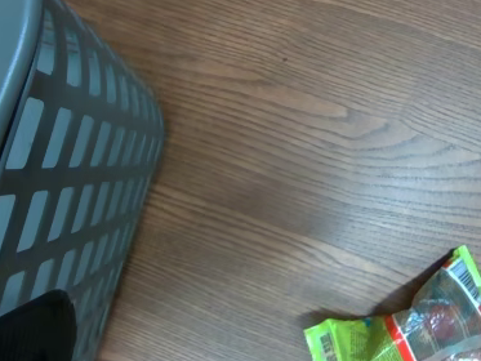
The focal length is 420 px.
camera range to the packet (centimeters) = 33.8
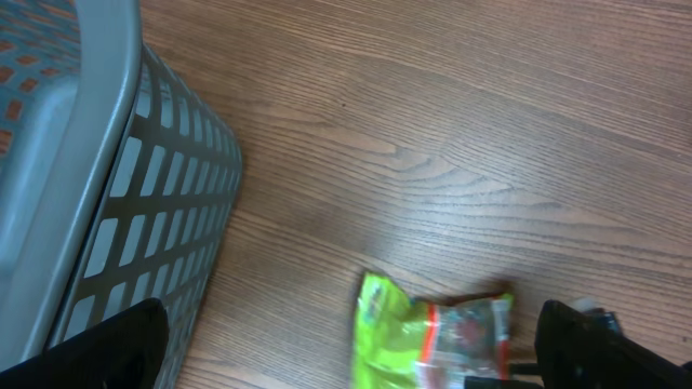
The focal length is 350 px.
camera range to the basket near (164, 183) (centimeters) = 19.0
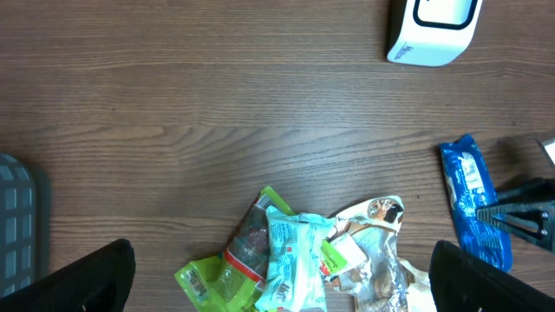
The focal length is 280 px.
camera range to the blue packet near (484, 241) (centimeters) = 36.4
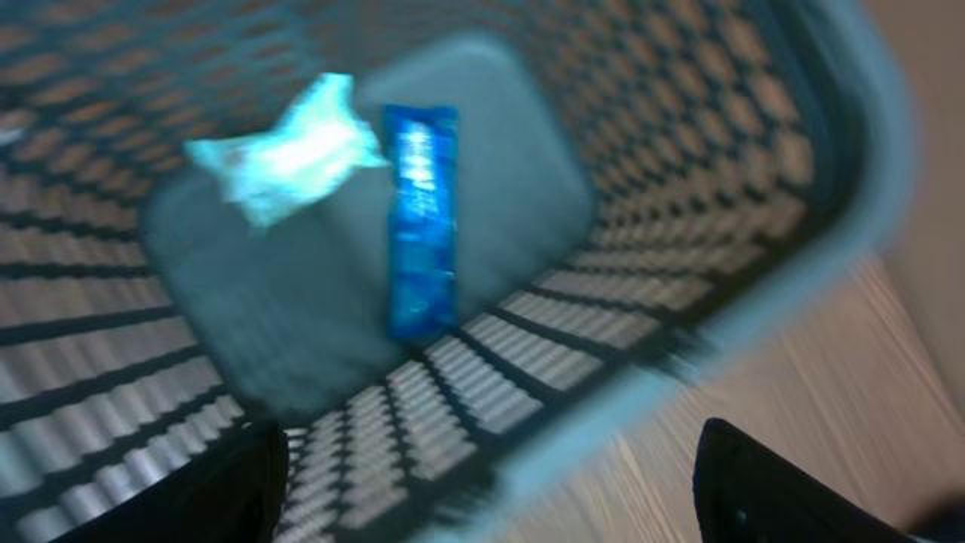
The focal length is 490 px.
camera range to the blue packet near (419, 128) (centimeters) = 41.0
